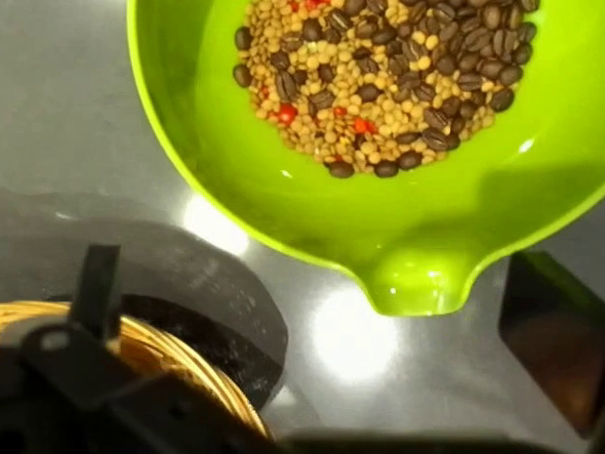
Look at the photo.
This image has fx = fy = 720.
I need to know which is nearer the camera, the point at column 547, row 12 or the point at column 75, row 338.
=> Comparing how far the point at column 547, row 12 and the point at column 75, row 338 are from the camera, the nearer is the point at column 75, row 338.
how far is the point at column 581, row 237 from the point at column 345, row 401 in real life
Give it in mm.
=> Measured point to point, the point at column 345, row 401 and the point at column 581, row 237 are 146 mm apart.
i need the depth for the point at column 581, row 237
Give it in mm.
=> Relative to the camera, the point at column 581, row 237 sits at a depth of 370 mm.
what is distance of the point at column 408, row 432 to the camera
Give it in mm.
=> The estimated depth of the point at column 408, row 432 from the camera is 411 mm.
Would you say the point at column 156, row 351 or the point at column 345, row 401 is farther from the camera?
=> Seen from the camera, of the point at column 156, row 351 and the point at column 345, row 401 the further one is the point at column 345, row 401.
